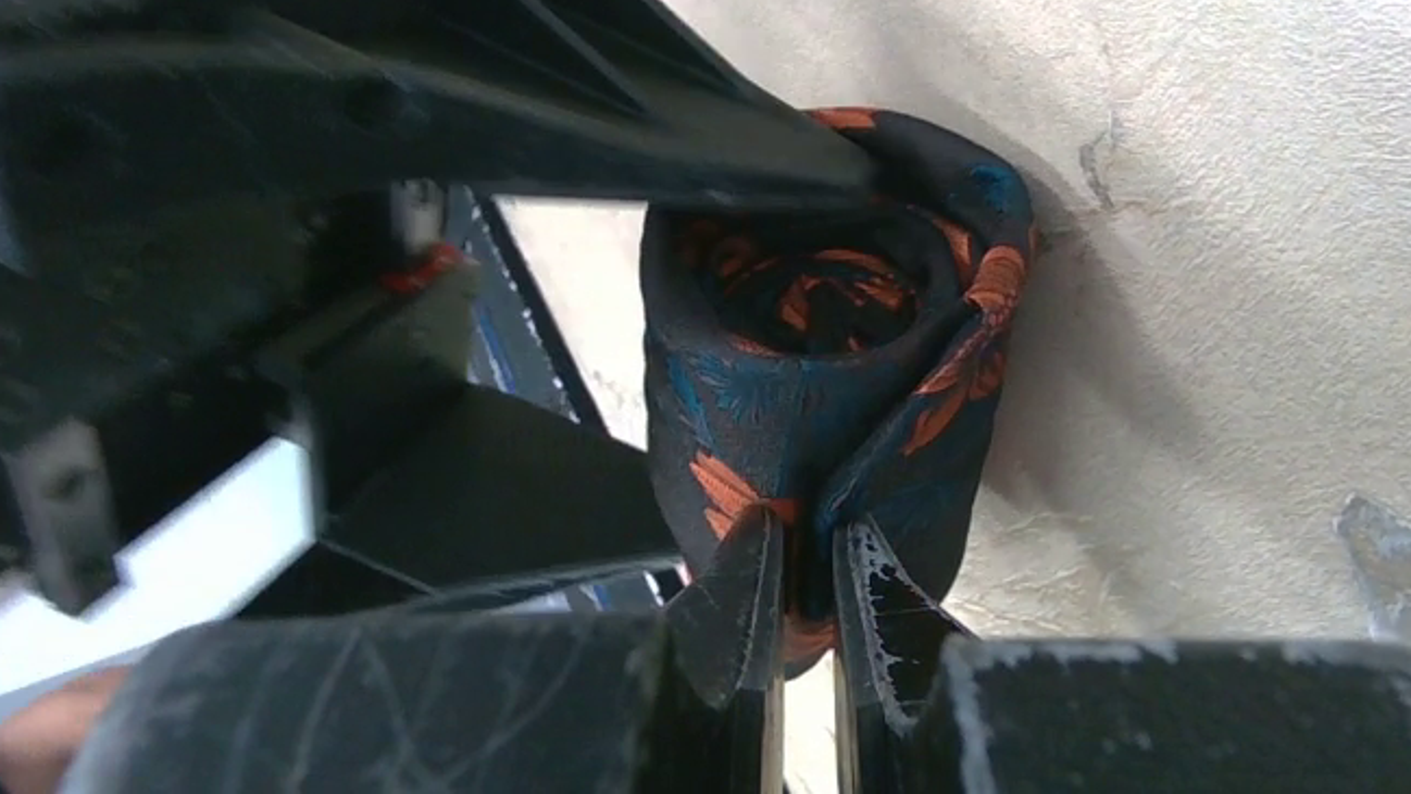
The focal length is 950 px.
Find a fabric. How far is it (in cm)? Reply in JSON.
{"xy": [807, 379], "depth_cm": 13.0}
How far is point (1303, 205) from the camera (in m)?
0.127
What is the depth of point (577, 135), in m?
0.134
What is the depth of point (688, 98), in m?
0.157
